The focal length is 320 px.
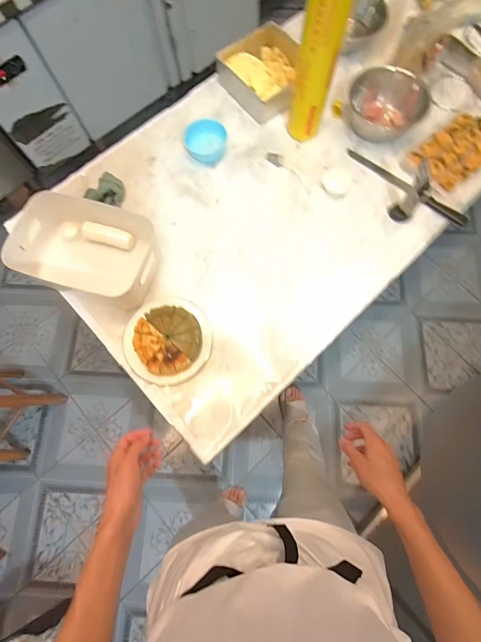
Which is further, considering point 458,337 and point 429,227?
point 458,337

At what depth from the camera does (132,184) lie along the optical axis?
88.1cm

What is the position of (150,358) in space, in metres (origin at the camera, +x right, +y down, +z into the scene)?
(-0.194, 0.081, 0.693)

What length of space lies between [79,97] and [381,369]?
1.863m

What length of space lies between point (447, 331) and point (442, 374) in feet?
0.686

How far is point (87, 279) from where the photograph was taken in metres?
0.923

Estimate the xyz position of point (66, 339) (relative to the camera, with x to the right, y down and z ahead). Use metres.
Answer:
(-0.840, 0.088, 1.544)

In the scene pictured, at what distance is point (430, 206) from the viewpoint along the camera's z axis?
0.831 m

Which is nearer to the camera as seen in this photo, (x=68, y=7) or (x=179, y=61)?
(x=68, y=7)

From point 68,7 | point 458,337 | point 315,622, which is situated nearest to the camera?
point 315,622

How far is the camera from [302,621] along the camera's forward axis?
0.291 meters

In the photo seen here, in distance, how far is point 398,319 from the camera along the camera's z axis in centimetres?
155.0

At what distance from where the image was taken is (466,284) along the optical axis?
5.251 ft

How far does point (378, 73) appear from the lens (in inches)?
34.01

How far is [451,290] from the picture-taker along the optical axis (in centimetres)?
160.1

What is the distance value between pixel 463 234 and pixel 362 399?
102.7 centimetres

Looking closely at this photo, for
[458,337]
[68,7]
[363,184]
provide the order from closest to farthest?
1. [363,184]
2. [68,7]
3. [458,337]

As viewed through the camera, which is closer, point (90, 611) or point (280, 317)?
point (90, 611)

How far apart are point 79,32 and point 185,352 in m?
1.437

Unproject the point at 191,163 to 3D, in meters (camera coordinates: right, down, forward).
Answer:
(-0.131, -0.422, 0.863)

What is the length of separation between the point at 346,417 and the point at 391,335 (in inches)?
17.92

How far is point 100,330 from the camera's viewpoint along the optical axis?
2.474ft

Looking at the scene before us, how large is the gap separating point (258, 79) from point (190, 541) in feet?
3.588
